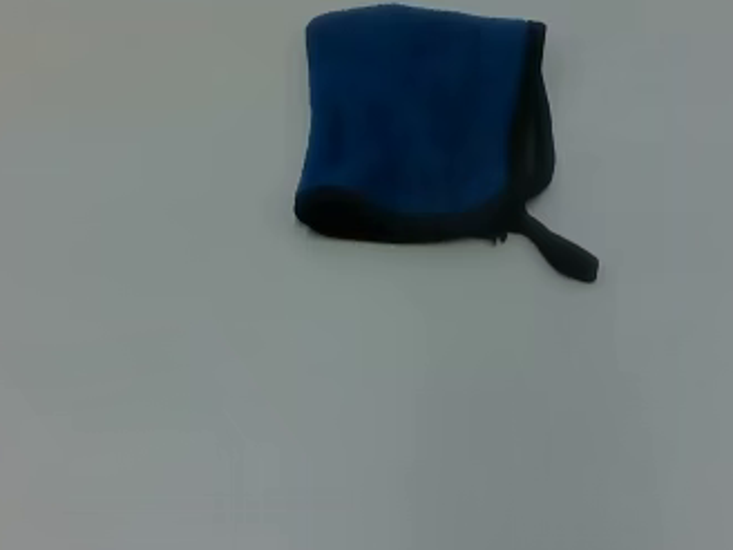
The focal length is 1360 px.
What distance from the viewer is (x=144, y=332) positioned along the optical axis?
542 mm

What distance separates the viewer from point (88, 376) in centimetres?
53.1

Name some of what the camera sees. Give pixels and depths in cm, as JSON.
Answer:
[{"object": "rag", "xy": [421, 119], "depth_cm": 58.6}]

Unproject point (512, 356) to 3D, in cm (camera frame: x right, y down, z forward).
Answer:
(5.8, 3.2, 53.9)

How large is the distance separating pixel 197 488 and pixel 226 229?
0.118 m

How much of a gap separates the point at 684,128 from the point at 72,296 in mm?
274

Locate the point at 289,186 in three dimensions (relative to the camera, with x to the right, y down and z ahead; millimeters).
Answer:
(-33, -38, 582)

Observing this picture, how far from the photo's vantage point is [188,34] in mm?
628

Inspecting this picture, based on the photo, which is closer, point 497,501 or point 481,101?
point 497,501

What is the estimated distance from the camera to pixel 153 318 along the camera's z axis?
0.546 m

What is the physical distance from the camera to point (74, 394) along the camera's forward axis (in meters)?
0.527

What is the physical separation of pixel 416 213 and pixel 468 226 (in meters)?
0.022

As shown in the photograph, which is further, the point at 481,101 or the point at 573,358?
the point at 481,101

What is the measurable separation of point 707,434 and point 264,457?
0.554 feet

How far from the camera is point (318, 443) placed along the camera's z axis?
51.7cm

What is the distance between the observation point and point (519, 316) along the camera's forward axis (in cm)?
54.9

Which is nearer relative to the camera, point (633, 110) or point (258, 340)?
point (258, 340)

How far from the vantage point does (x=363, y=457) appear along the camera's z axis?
0.514 m
